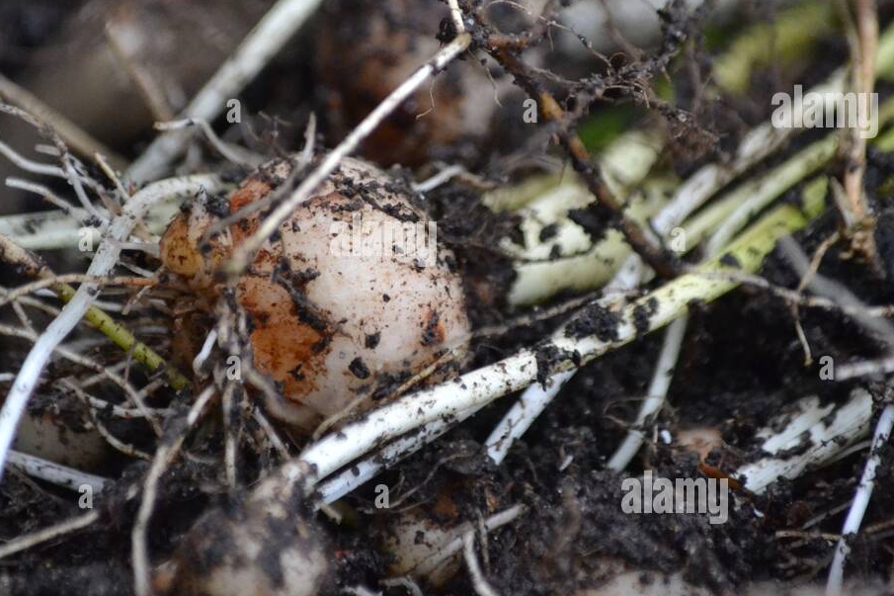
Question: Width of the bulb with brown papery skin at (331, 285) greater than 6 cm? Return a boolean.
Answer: False

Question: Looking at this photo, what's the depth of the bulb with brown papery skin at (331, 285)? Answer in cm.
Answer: Approximately 11.0 cm

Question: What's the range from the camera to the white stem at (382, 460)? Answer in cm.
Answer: Approximately 11.2 cm

